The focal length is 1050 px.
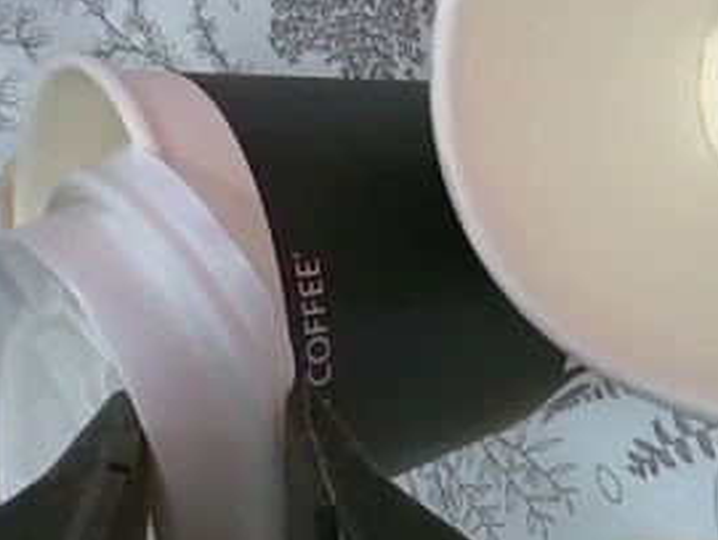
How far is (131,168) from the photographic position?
0.14 meters

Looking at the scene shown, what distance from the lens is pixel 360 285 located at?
15.9cm

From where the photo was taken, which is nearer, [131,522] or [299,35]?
[131,522]

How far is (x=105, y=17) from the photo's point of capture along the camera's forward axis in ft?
1.00

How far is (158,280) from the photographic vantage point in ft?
0.45

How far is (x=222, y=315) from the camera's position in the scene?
5.30 inches

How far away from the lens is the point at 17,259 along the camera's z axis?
15.1cm

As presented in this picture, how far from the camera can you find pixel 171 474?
12.9 centimetres

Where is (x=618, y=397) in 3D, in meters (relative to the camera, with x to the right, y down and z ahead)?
(0.059, 0.029, 0.247)

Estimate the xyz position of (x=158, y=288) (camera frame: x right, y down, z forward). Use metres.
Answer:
(-0.026, 0.002, 0.135)

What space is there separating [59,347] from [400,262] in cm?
5.4

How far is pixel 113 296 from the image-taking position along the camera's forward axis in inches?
5.29

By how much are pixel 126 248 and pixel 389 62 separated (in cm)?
14.0

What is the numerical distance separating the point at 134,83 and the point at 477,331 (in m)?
0.07

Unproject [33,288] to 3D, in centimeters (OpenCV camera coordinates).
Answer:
(-4.8, 0.3, 15.1)

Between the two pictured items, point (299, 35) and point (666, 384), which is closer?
point (666, 384)

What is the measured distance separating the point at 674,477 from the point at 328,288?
123mm

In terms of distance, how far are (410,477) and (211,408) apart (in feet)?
0.49

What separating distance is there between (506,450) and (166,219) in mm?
145

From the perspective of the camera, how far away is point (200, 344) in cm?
13.3
